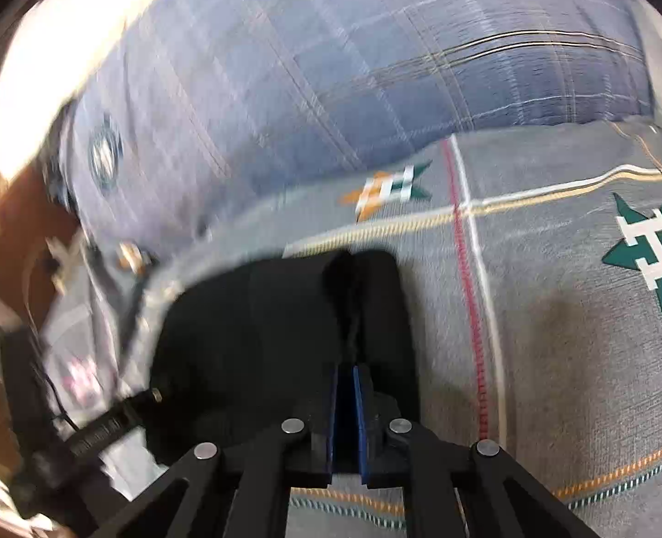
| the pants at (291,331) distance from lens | 0.138 m. |
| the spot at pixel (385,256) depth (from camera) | 0.167 m. |
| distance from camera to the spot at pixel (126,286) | 0.456 m. |
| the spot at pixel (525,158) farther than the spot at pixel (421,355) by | 0.057 m. |
